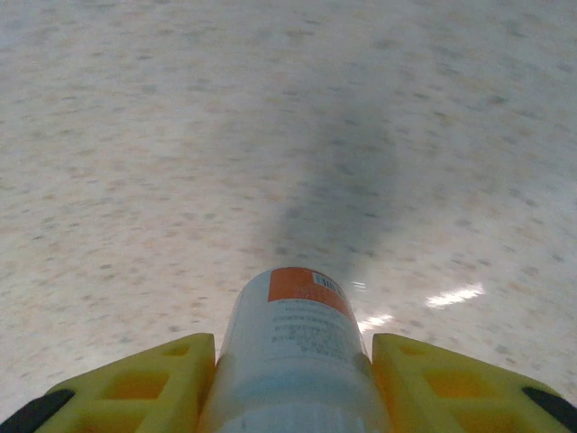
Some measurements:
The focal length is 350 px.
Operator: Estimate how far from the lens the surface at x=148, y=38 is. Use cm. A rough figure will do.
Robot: 14 cm
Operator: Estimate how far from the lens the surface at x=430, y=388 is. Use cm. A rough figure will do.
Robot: 6 cm
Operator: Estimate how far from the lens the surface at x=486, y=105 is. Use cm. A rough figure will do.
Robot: 13 cm
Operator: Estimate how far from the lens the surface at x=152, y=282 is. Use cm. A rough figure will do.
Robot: 17 cm
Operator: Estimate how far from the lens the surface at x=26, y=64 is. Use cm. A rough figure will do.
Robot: 15 cm
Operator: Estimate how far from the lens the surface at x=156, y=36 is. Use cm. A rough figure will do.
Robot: 14 cm
